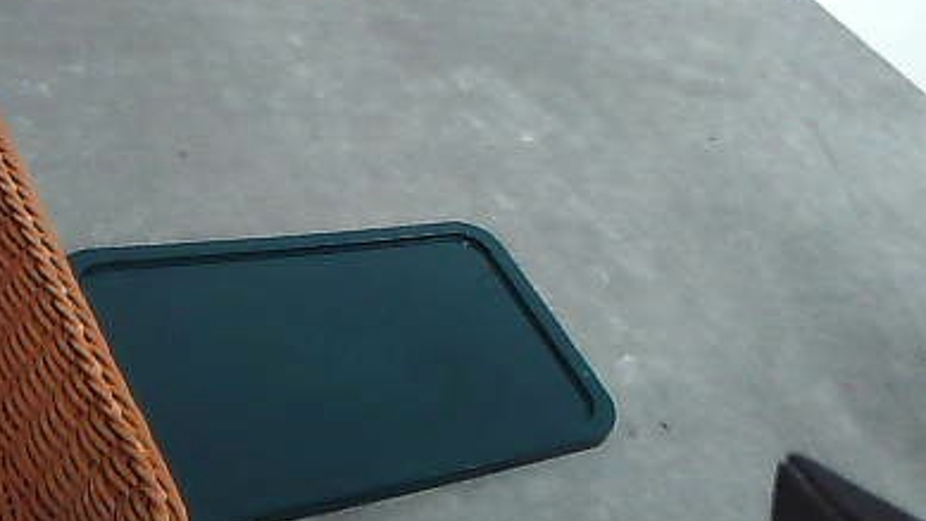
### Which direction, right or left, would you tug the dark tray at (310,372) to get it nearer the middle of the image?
right

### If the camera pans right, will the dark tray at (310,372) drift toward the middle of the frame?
no

